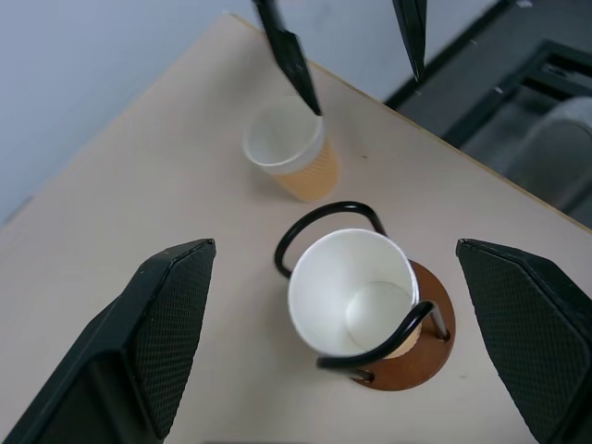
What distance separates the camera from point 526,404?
0.072 metres

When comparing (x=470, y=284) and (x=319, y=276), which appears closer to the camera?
(x=470, y=284)

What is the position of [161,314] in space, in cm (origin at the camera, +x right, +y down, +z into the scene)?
(-2.5, 1.7, 6.8)

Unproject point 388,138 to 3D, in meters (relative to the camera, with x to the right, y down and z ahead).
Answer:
(0.090, -0.083, 0.354)

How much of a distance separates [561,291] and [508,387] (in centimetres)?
2.7

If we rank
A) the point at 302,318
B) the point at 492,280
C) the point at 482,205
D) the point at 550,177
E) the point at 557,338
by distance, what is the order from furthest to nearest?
the point at 550,177
the point at 482,205
the point at 302,318
the point at 492,280
the point at 557,338

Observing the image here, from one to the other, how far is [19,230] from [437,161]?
1.927ft

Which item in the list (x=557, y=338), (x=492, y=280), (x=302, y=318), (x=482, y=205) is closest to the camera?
(x=557, y=338)

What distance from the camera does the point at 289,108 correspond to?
0.298 metres

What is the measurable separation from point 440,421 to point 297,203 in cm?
21.7

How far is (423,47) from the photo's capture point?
0.203m

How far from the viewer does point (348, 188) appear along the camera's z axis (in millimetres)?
349

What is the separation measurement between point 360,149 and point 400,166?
4.5 centimetres

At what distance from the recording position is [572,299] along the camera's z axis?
0.212 ft

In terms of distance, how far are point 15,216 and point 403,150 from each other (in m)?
0.589

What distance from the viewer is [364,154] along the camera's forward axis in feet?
1.171

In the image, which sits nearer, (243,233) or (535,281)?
(535,281)

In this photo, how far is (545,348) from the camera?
0.066 meters

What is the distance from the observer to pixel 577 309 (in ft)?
0.204

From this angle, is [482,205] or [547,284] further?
[482,205]

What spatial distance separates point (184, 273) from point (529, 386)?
0.075 meters

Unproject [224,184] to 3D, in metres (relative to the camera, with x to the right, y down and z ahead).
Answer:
(-0.080, -0.043, 0.406)

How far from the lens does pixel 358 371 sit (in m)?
0.253
